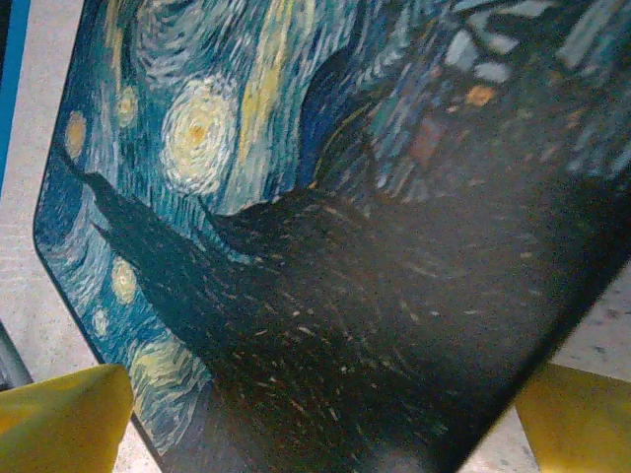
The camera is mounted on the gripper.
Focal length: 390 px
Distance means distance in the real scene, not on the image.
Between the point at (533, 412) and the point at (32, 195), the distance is 0.484 m.
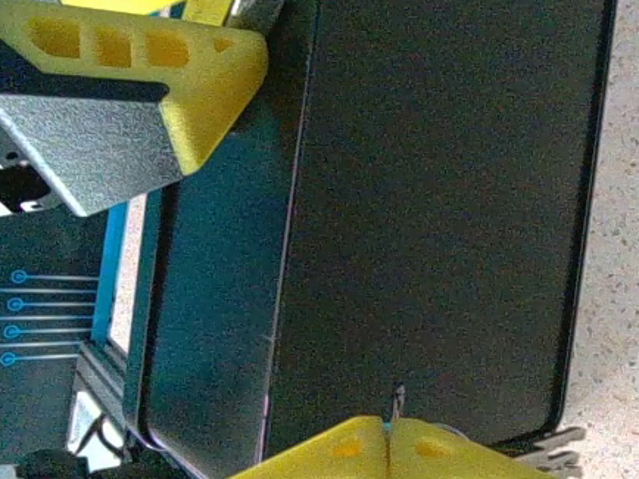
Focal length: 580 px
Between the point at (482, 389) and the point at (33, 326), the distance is 0.731 m.
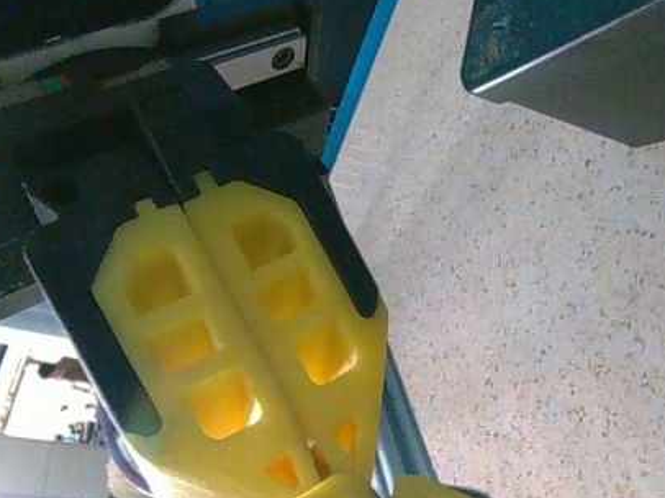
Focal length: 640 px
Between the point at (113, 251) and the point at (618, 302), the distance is 0.220 m.
